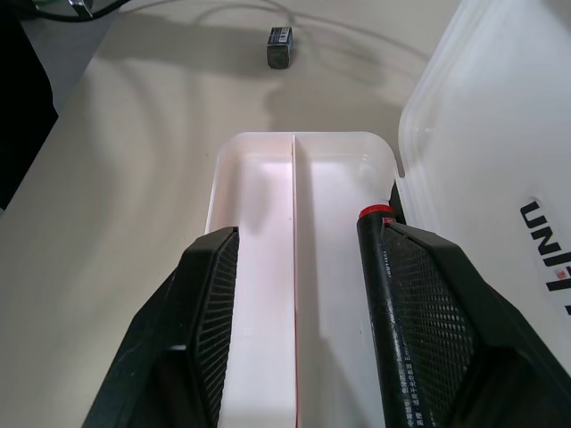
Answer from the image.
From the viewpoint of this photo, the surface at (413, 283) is 8.2 centimeters away.
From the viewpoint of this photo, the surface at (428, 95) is 16.2 centimeters away.
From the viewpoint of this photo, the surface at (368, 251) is 14.4 centimeters away.
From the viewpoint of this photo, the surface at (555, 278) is 8.6 centimeters away.
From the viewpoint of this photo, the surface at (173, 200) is 17.6 centimeters away.
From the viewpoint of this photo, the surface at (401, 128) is 17.7 centimeters away.
